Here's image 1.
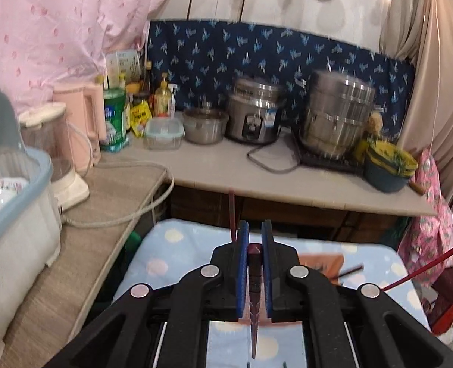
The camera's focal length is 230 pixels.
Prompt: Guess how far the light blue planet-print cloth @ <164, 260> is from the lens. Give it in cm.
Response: Around 47.6cm

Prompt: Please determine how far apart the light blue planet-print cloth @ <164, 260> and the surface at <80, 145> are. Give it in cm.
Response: Around 39.7cm

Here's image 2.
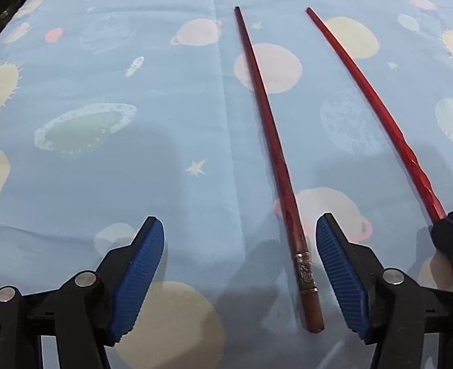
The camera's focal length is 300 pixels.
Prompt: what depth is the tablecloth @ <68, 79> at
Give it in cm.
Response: Around 19.4cm

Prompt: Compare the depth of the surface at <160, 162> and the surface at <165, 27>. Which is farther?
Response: The surface at <165, 27>

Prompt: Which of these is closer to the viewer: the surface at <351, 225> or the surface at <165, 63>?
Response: The surface at <351, 225>

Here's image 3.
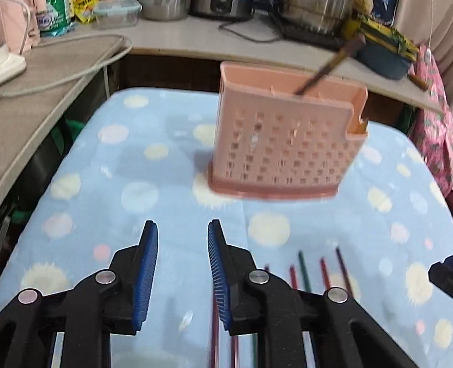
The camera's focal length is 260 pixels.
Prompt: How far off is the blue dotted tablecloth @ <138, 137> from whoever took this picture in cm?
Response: Around 37.7cm

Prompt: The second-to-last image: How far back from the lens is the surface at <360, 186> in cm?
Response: Around 15.5cm

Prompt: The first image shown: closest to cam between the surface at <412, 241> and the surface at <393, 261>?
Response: The surface at <393, 261>

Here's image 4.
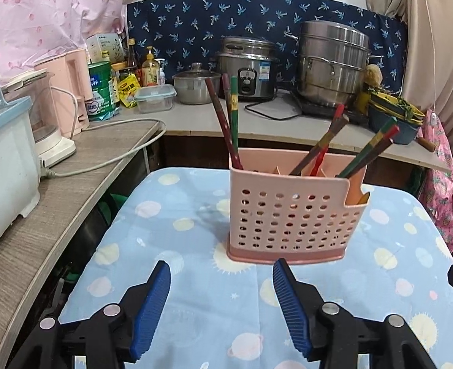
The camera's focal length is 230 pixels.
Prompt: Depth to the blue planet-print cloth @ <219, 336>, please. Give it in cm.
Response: Around 22.8cm

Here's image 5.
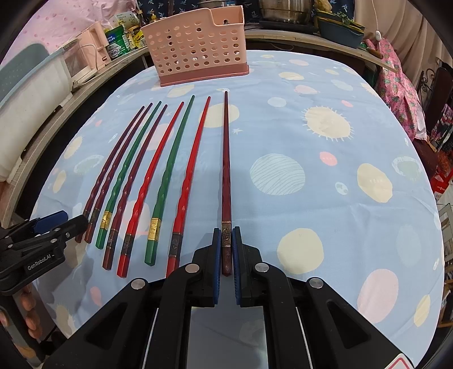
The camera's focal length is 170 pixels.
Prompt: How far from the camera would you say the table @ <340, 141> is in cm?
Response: Around 16.1cm

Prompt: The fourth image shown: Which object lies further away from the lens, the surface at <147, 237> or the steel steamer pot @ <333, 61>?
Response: The steel steamer pot @ <333, 61>

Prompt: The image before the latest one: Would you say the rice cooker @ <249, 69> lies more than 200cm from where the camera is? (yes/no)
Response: No

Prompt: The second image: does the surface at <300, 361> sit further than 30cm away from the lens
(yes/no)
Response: No

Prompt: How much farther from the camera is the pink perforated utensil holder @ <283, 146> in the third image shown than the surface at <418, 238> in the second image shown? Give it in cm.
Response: 13.7cm

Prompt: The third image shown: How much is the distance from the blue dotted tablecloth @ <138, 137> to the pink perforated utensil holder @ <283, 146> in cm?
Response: Around 22.1cm

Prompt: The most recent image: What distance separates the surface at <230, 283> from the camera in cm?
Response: Around 11.0cm

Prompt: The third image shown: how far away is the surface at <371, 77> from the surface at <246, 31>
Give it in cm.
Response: Around 42.1cm

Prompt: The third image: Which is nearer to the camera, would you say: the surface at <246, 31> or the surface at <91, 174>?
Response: The surface at <91, 174>

